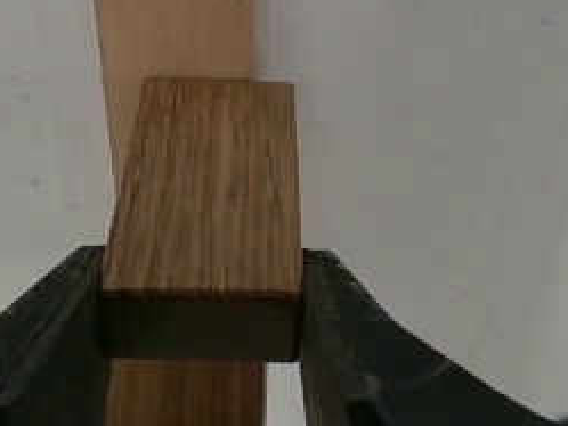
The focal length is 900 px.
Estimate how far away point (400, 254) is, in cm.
21.6
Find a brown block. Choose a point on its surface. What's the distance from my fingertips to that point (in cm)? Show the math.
Where the fingertips would meet: pixel (201, 267), depth ~ 14.9 cm
Brown block: pixel (201, 260), depth ~ 13.4 cm
Forward = object depth - fingertip depth = 13.4 - 14.9 = -1.5 cm
Right of the fingertips ~ 0.1 cm
Down from the fingertips ~ -0.3 cm
Straight-line distance = sqrt(forward**2 + right**2 + down**2) = sqrt((-1.5)**2 + 0.1**2 + (-0.3)**2) = 1.5 cm
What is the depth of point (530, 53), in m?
0.183
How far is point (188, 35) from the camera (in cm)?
16.9
